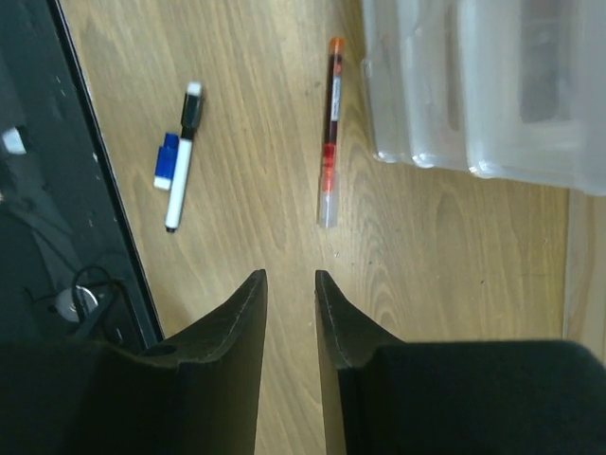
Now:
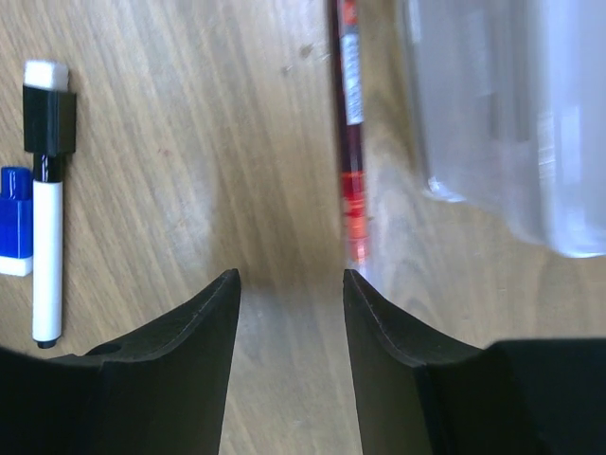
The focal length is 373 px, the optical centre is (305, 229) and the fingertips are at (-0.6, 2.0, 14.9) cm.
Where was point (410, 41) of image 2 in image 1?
[366, 77]
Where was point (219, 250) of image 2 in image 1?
[266, 183]
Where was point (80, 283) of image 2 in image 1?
[191, 198]
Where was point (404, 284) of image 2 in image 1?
[364, 208]
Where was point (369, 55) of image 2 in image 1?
[348, 87]
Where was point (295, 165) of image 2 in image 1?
[309, 140]
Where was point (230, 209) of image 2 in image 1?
[275, 161]
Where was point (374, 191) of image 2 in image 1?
[348, 155]
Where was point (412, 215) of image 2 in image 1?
[368, 170]
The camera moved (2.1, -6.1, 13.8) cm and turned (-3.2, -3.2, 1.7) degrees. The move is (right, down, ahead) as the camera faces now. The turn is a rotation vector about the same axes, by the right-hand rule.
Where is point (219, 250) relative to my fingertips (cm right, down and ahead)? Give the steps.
Same point in image 1: (266, 183)
Lens distortion: small
Without the rotation = (266, 183) rotated by (3.2, 3.2, -1.7) degrees = (285, 163)
Parallax in y = 163 - 250 = -87 px
Pixels from centre = 163 - 229 = -66 px
Depth = (focal length * move down - pixels from centre * move ahead) / parallax = (373 * (-6.1) - (-66) * 13.8) / (-87) = (-2275.3 - (-910.8)) / (-87) = -1364.5 / (-87) = 15.7 cm
Right of the camera = (x - centre x) * depth / focal length = (219 - 305) * 15.7 / 373 = -3.6 cm
Down from the camera = (y - centre y) * depth / focal length = (250 - 229) * 15.7 / 373 = 0.9 cm
From the fingertips = (right, down, depth) - fingertips = (-3.6, 0.9, 15.7) - (-0.6, 2.0, 14.9) = (-3.0, -1.1, 0.8) cm
Is that point where the fingertips would close? maybe
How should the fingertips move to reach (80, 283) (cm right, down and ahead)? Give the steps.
Same point in image 1: (191, 198)
Lens distortion: small
Without the rotation = (191, 198) rotated by (3.2, 3.2, -1.7) degrees = (212, 181)
Parallax in x = 212 - 80 = 132 px
Pixels from centre = 212 - 305 = -93 px
Depth = (focal length * move right - pixels from centre * move ahead) / parallax = (373 * 2.1 - (-93) * 13.8) / 132 = (783.3 - (-1283.4)) / 132 = 2066.7 / 132 = 15.7 cm
Right of the camera = (x - centre x) * depth / focal length = (80 - 305) * 15.7 / 373 = -9.5 cm
Down from the camera = (y - centre y) * depth / focal length = (283 - 229) * 15.7 / 373 = 2.3 cm
From the fingertips = (right, down, depth) - fingertips = (-9.5, 2.3, 15.7) - (-0.6, 2.0, 14.9) = (-8.9, 0.3, 0.8) cm
Is that point where the fingertips would close? no
